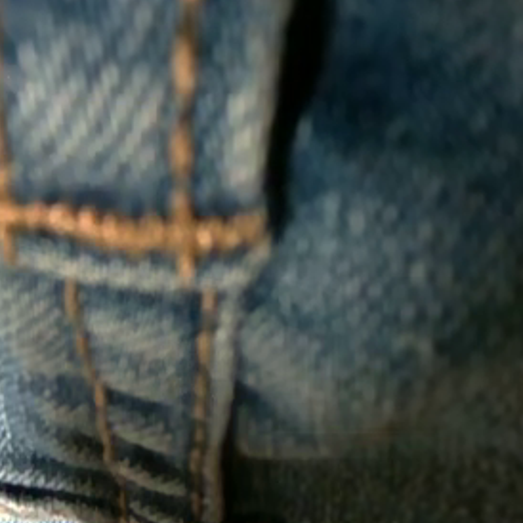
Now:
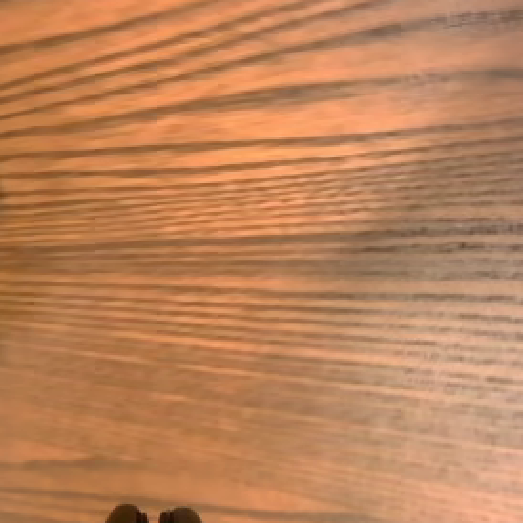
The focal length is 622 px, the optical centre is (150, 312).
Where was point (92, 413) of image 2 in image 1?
hidden
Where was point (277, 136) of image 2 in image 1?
out of view
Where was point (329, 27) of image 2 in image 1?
out of view
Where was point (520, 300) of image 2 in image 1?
out of view
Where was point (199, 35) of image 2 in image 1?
out of view
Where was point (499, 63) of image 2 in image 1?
out of view
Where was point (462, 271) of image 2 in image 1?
out of view
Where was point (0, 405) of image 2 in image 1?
out of view
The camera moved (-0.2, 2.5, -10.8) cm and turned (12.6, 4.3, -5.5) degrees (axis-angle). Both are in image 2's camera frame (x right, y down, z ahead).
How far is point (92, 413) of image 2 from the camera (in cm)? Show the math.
Match in image 1: hidden, so can't triangulate
Depth: about 23.3 cm
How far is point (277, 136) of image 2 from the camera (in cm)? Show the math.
Match in image 1: out of view, so can't triangulate
Depth: about 14.0 cm
